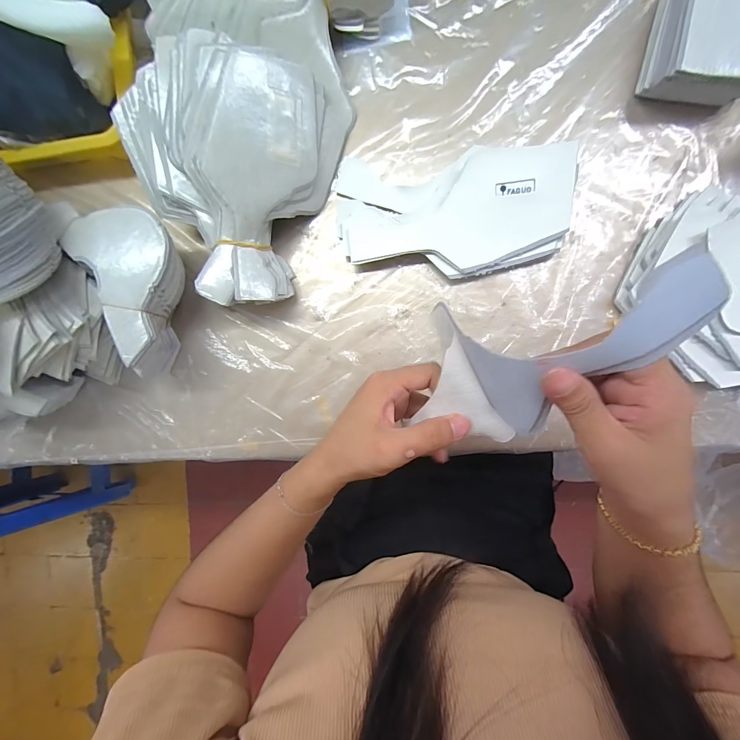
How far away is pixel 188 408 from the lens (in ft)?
1.27

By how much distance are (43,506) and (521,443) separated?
1295mm

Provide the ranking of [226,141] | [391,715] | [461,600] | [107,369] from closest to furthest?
[391,715], [461,600], [226,141], [107,369]

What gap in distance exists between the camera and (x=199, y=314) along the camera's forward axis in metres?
0.38

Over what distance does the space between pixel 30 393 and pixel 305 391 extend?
0.891 ft

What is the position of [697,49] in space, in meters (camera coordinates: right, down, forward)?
(0.264, -0.259, 0.268)

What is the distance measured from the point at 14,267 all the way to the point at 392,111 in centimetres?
37.5

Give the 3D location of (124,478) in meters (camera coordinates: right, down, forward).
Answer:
(-0.838, 0.371, 1.131)

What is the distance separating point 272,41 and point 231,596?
19.39 inches

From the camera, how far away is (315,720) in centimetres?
17.6

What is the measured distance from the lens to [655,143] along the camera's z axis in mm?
311

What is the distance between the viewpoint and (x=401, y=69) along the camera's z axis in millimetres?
338

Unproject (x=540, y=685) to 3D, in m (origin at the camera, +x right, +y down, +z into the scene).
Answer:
(0.094, 0.174, 0.182)

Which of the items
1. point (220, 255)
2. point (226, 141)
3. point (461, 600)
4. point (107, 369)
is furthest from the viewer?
point (107, 369)

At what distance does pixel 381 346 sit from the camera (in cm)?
35.9

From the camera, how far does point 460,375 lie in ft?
0.71

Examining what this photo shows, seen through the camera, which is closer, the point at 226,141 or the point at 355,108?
the point at 226,141

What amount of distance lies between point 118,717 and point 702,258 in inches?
15.19

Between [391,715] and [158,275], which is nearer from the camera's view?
[391,715]

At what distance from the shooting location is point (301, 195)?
33.0cm

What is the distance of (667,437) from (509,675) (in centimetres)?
15.8

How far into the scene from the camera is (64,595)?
1.28 meters

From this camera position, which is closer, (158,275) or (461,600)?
(461,600)
